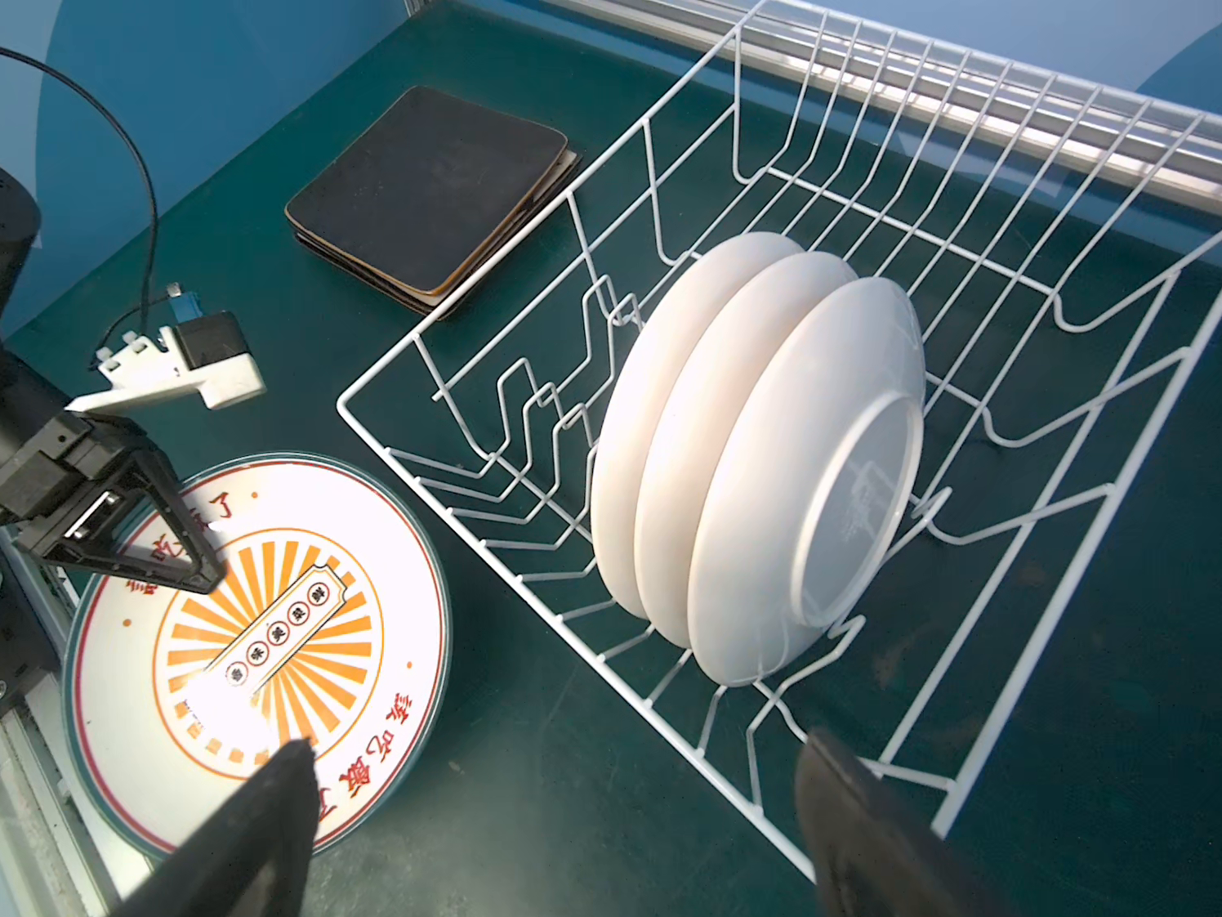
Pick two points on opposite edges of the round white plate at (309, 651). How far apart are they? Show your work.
Actual size ≈ 19.4 cm
Opposite edges: (66, 658), (448, 646)
Apparent size = √((448 - 66)² + (658 - 646)²) = 382 px
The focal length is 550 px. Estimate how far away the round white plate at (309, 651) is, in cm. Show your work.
Distance from the camera = focal length × actual size / apparent size = 550 × 19.4 / 382 = 27.9 cm
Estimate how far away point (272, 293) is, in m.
0.542
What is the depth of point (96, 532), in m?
0.271
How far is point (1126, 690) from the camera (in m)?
0.300
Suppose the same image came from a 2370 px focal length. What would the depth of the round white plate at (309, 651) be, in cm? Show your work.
Distance from the camera = focal length × actual size / apparent size = 2370 × 19.4 / 382 = 120.4 cm
